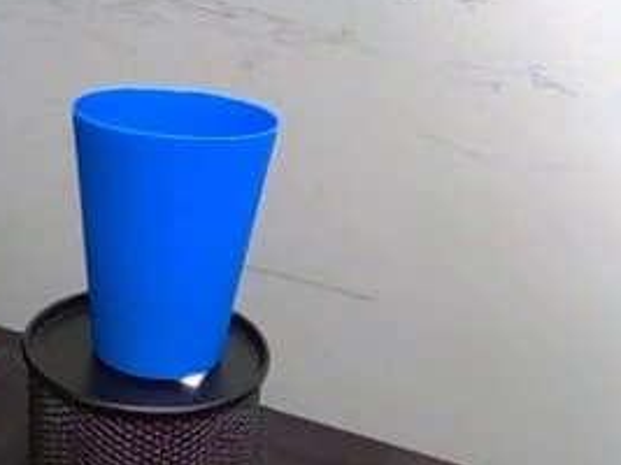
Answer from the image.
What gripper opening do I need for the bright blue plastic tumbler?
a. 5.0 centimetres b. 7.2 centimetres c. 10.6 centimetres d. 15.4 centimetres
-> a. 5.0 centimetres
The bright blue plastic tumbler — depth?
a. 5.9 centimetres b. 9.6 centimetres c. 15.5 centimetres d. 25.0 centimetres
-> d. 25.0 centimetres
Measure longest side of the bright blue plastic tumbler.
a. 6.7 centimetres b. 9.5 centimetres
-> b. 9.5 centimetres
